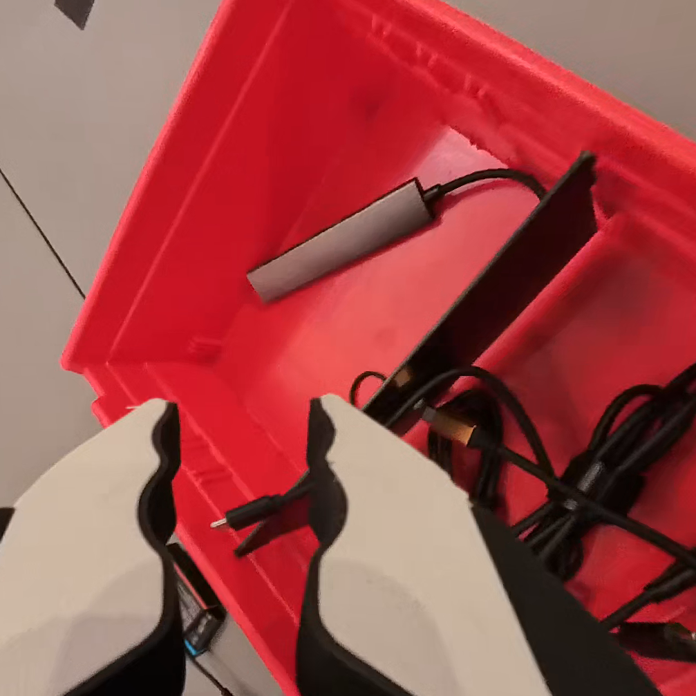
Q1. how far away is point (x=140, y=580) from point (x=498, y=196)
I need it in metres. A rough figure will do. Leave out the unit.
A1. 0.25

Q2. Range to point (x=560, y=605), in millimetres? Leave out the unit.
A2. 77

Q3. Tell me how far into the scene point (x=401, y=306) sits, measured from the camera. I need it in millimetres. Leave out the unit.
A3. 305

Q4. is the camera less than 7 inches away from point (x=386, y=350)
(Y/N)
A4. N

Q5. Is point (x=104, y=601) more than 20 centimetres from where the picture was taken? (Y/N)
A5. N

